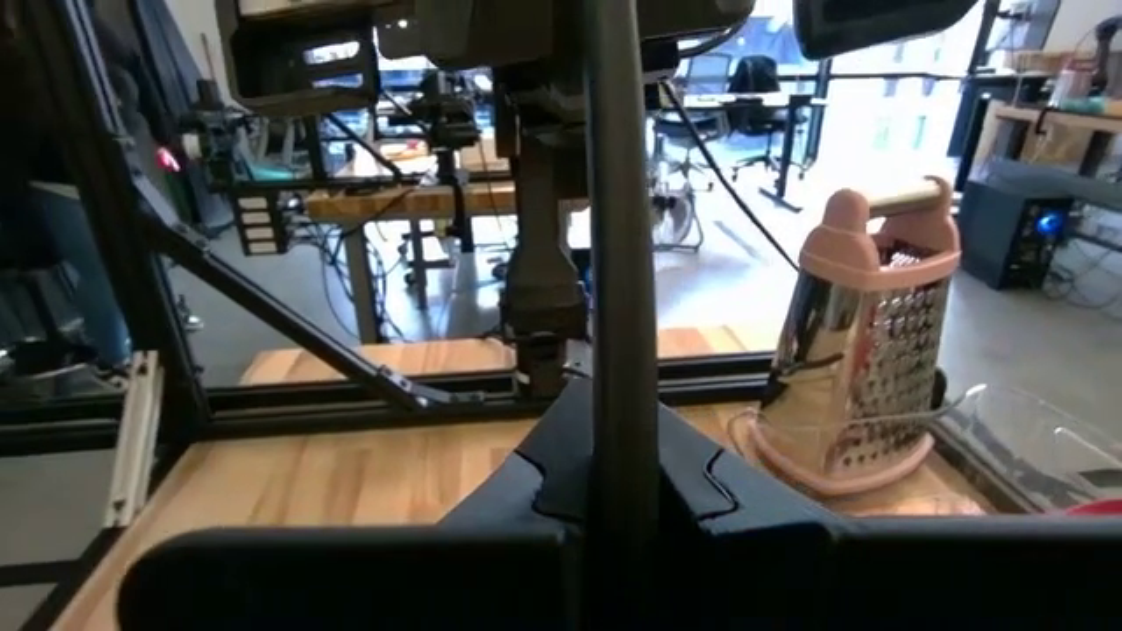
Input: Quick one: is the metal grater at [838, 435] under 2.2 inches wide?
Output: no
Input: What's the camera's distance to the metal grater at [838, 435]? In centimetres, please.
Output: 45.9 centimetres
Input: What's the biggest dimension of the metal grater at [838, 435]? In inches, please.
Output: 9.4 inches
